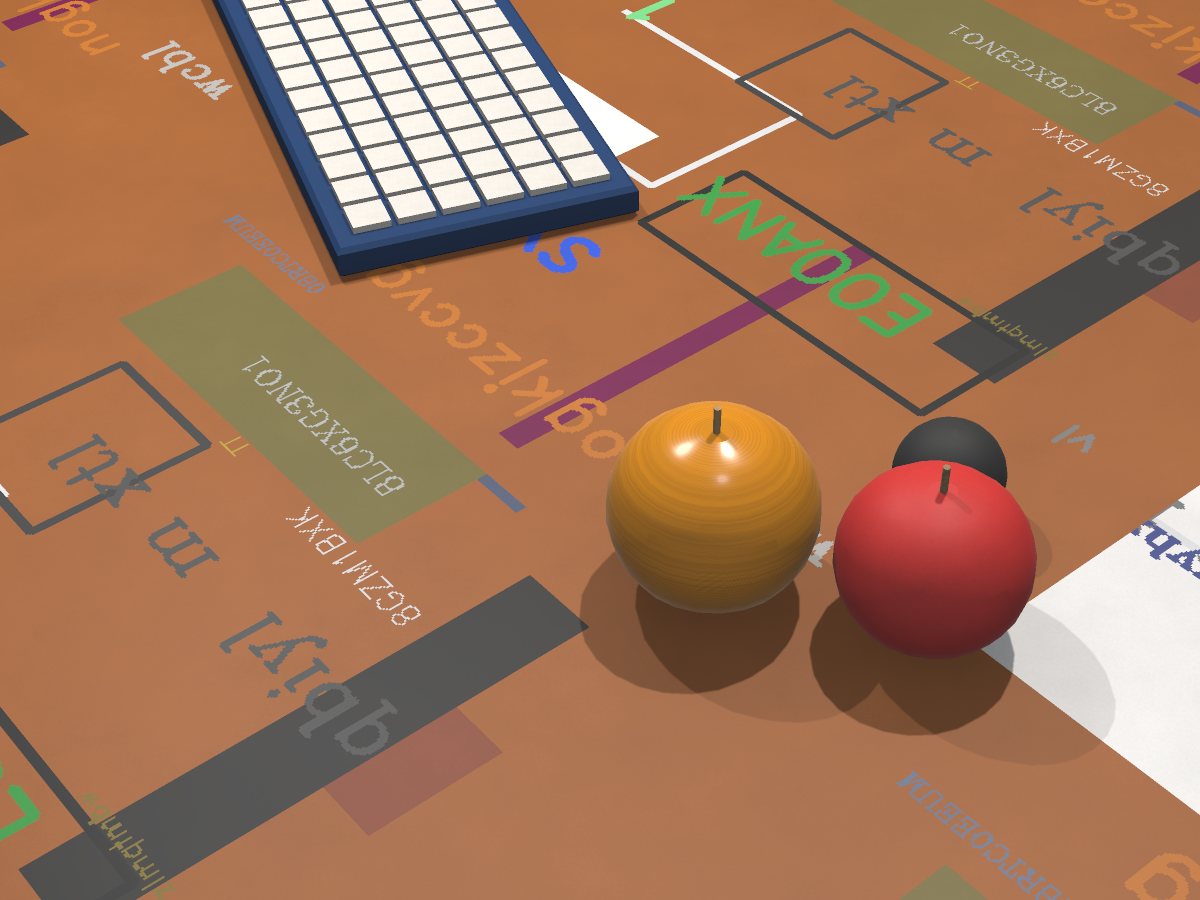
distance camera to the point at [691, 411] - 26.7 in
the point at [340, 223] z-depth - 33.3 in
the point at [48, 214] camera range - 34.5 in
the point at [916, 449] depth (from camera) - 27.8 in
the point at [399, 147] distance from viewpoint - 34.7 in
